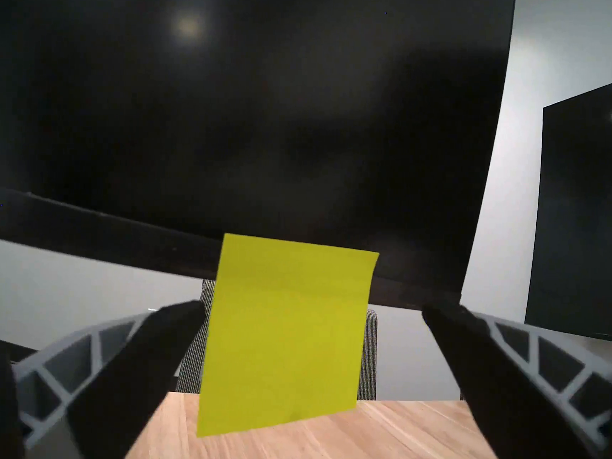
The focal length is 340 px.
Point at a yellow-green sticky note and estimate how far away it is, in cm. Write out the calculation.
Location: (288, 306)
Edge pixels: (275, 424), (300, 243)
Size in pixels = √((300 - 275)² + (424 - 243)²) = 183 px
True size ≈ 7.4 cm
Distance from the camera = focal length · true size / size in pixels = 340 · 7.4 / 183 = 13.7 cm
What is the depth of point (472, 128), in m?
0.202
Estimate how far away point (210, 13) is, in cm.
10.8
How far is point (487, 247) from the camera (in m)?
1.731
